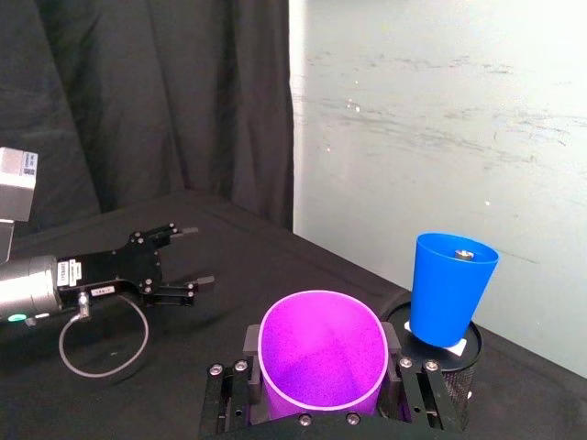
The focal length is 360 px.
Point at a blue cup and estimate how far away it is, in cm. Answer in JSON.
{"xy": [448, 289], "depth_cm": 27.4}
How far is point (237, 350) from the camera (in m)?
0.433
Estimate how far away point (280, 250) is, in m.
0.636
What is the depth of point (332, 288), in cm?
54.1
